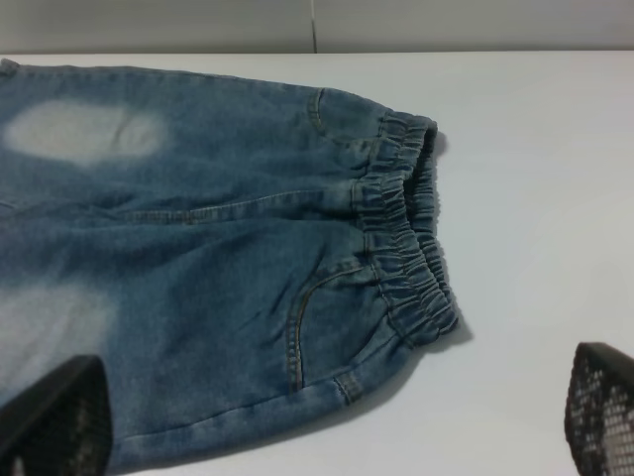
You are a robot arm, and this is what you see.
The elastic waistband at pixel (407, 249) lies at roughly 0.45 m from the camera.
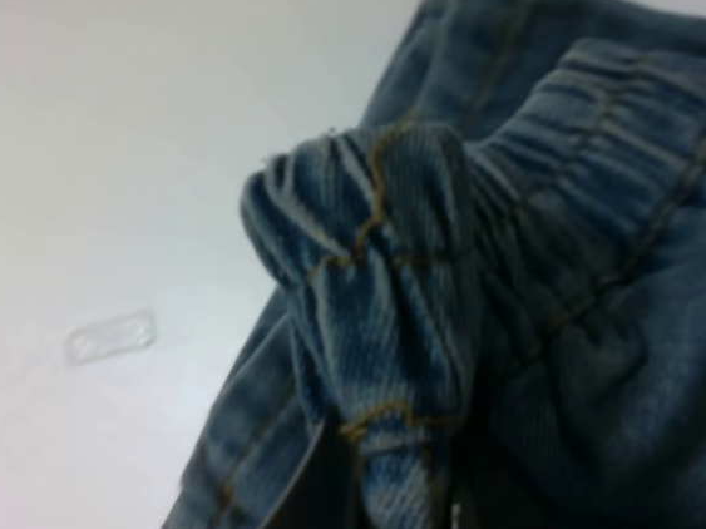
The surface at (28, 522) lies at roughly 0.24 m from the camera.
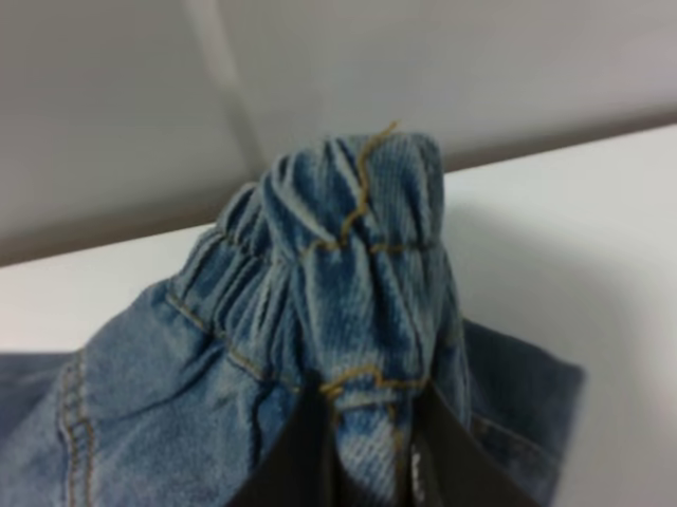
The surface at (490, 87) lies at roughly 0.27 m from the camera.
